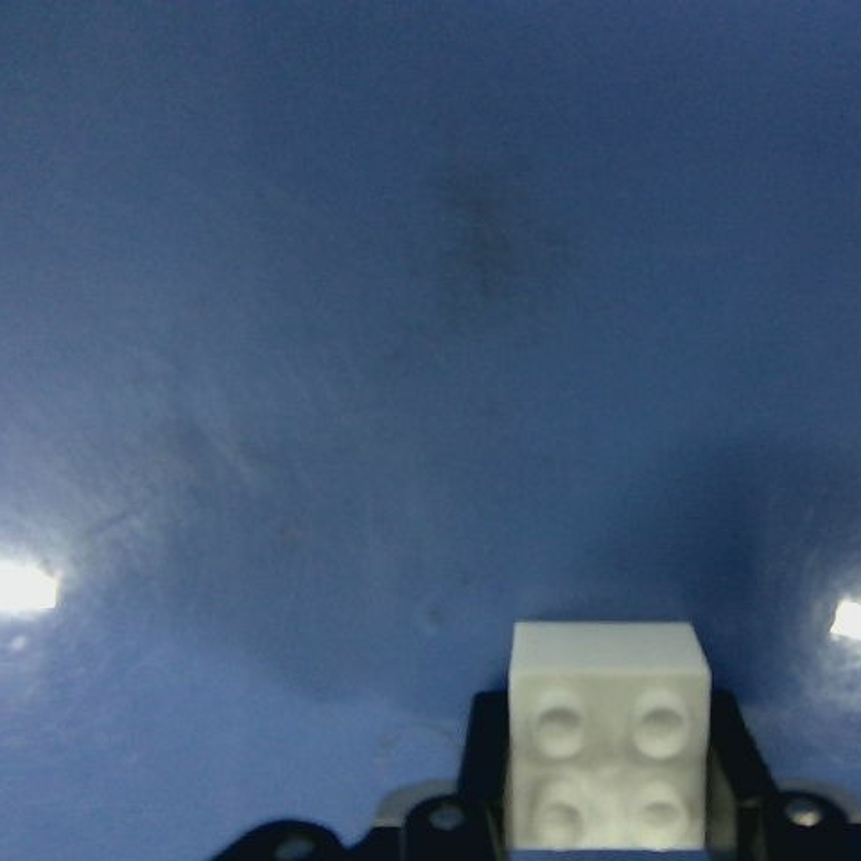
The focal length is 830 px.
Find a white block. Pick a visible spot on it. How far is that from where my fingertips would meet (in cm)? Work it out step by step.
Where the fingertips would meet: pixel (610, 731), depth ≈ 16.0 cm
White block: pixel (607, 695), depth ≈ 13.4 cm
Ahead = object depth − fingertip depth = 13.4 − 16.0 = -2.6 cm
Right of the fingertips ≈ -0.3 cm
Down from the fingertips ≈ -1.6 cm
Distance = √(ahead² + right² + down²) = √((-2.6)² + (-0.3)² + (-1.6)²) = 3.1 cm
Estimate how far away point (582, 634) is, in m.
0.144
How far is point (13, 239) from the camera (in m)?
0.138
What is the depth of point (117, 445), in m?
0.144
